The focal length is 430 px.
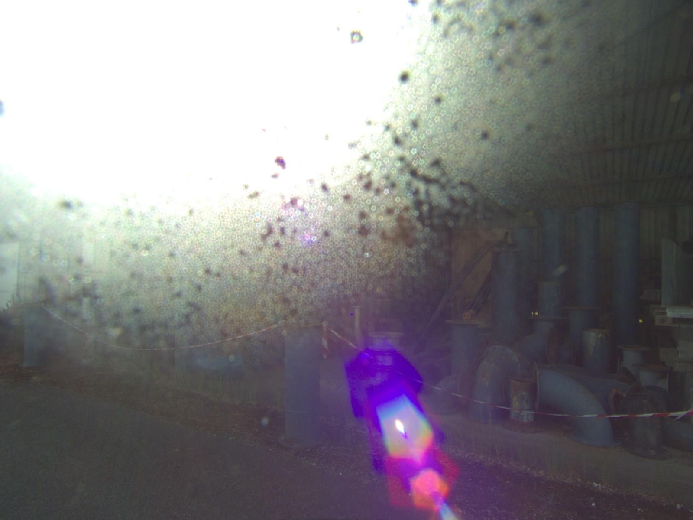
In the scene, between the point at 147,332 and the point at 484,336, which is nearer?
the point at 484,336

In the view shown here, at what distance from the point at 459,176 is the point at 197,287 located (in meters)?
9.64

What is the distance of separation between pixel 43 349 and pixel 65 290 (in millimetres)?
2096

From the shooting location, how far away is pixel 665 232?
14.8 m

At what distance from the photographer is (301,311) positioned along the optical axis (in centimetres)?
829

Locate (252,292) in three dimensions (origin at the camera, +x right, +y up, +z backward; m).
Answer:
(-2.85, -0.94, -12.76)

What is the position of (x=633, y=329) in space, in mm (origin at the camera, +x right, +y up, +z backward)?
(3993, -940, -6098)

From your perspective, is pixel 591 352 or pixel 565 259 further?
pixel 565 259

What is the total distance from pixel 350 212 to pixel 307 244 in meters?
4.48

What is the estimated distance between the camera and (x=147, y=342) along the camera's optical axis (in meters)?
6.67

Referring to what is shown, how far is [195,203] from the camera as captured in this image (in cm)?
1898

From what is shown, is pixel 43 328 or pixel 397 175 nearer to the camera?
pixel 43 328

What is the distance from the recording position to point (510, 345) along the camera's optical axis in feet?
20.1

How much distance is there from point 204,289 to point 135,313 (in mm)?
2249

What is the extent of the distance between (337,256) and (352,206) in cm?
228

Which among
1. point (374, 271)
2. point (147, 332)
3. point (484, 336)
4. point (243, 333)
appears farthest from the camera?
point (374, 271)

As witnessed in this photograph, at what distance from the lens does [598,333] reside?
559 centimetres

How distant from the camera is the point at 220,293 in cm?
676

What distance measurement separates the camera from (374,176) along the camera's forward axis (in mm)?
14069

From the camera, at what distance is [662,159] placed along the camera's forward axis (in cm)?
1150

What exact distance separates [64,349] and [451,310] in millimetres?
9168

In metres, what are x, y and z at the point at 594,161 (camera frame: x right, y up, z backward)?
(6.73, 2.56, -11.94)

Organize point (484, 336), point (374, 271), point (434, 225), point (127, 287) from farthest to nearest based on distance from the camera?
point (374, 271) → point (434, 225) → point (127, 287) → point (484, 336)
